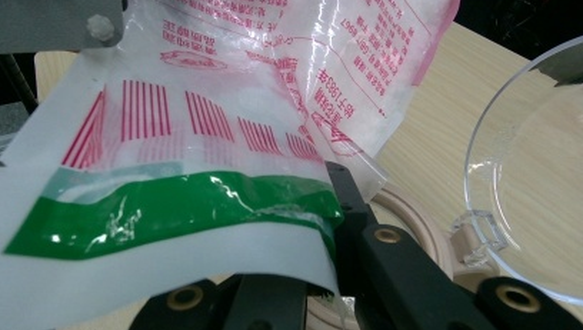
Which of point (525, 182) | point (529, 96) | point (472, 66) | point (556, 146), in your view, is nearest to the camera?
point (529, 96)

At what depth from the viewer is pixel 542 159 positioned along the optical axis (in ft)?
0.995

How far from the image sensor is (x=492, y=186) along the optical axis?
127 millimetres

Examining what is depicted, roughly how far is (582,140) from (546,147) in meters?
0.050

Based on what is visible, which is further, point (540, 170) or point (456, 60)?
point (456, 60)

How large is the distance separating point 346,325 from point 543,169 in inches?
11.54

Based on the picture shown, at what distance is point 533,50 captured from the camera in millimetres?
1611

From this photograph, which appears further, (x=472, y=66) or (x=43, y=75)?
(x=472, y=66)

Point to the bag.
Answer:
(205, 139)

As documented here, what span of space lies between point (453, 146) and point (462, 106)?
0.074 meters

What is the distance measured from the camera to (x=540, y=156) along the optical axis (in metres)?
0.305

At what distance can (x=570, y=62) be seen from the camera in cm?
10.4

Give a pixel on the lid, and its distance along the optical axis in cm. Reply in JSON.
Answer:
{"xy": [539, 189], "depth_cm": 27.7}

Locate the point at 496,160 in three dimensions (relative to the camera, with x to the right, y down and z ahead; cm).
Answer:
(8.4, -0.2, 12.7)

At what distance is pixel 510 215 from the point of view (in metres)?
0.255

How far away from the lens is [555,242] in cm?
24.1

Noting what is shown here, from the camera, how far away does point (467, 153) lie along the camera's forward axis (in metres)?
0.131

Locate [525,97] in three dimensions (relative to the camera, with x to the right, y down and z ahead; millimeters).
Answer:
(89, -26, 118)

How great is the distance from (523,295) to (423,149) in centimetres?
25.7
